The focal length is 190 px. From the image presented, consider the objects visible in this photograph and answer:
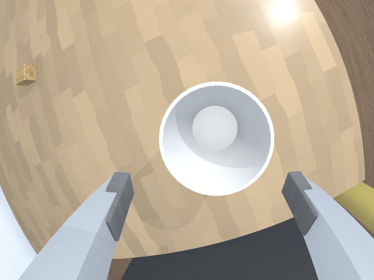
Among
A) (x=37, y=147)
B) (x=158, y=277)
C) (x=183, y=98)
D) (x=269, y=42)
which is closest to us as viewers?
(x=183, y=98)

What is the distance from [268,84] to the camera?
0.721 feet

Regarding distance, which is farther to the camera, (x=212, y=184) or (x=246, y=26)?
(x=246, y=26)

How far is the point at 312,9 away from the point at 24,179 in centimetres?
62.6

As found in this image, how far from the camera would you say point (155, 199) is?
0.27 meters

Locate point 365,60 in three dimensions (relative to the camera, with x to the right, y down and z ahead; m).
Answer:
(1.365, -0.608, 0.895)

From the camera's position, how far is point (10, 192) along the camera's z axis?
32.7cm

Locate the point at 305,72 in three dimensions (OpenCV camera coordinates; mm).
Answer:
(158, -91, 209)

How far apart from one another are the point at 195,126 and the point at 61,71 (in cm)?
24.1

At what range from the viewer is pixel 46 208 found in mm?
308

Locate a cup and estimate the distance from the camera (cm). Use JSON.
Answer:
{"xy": [216, 138], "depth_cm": 23.6}

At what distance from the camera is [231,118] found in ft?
0.75

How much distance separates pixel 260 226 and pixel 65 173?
334mm

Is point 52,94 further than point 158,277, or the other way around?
point 158,277

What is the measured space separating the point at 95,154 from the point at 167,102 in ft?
0.45

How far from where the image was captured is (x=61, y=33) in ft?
0.80

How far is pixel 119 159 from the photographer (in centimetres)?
26.3

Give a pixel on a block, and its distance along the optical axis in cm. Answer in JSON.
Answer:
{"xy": [25, 74], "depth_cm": 23.6}

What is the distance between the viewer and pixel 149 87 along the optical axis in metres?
0.24
